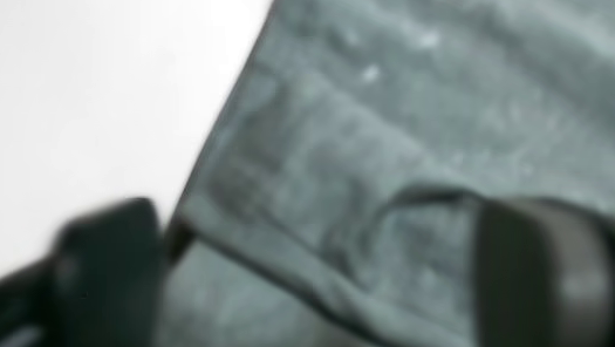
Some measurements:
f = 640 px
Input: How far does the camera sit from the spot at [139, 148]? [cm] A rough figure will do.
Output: 18cm
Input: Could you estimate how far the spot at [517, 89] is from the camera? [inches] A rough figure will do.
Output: 7in
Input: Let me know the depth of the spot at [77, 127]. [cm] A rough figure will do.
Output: 18cm
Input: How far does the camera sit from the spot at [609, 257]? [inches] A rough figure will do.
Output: 3in
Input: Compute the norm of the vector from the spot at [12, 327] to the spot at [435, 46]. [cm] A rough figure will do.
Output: 15cm
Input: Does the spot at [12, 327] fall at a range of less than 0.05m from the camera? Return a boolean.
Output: false
